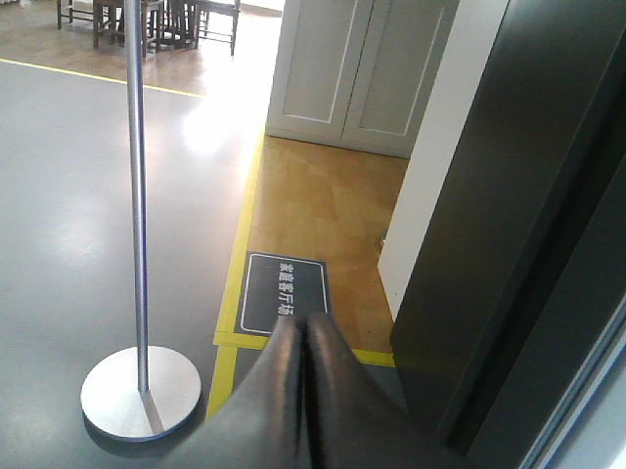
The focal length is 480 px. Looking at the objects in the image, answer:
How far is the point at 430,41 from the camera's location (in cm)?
290.1

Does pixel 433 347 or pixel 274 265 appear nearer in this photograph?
pixel 433 347

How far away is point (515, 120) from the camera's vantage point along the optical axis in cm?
95.5

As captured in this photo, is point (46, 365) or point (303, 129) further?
point (303, 129)

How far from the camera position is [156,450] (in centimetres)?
111.3

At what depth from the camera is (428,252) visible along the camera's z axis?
4.323ft

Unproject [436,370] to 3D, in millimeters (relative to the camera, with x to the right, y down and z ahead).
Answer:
(321, 380, 1156)

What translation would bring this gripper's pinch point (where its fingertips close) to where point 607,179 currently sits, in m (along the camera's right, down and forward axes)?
(0.195, -0.051, 0.191)

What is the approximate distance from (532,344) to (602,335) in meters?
0.052

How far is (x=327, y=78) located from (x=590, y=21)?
2.335 m

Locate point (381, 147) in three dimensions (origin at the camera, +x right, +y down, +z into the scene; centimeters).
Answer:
(53.9, -43.4, 325.3)

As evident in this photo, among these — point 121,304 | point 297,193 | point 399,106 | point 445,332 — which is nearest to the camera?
point 445,332

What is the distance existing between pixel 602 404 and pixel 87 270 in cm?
163.2

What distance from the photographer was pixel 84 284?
1592 mm

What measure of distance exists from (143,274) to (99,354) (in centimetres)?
47.0

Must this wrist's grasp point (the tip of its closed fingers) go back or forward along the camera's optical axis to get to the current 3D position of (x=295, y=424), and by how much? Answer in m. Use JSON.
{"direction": "back", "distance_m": 0.047}

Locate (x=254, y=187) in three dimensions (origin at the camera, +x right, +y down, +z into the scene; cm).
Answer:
(-23.9, -12.5, 246.4)

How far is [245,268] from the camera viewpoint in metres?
1.813

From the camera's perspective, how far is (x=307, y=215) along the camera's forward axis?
227.5 centimetres

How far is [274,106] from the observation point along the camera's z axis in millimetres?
3132

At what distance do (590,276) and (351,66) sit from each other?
2831 millimetres

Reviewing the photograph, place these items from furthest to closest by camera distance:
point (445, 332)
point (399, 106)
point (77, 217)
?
point (399, 106) → point (77, 217) → point (445, 332)

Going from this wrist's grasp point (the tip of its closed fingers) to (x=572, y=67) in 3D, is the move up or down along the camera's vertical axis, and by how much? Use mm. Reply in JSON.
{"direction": "up", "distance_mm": 266}

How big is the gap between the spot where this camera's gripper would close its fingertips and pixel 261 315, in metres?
1.508

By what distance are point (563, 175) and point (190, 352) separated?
1246 millimetres

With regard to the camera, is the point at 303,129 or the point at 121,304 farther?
the point at 303,129

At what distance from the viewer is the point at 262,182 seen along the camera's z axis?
252.7cm
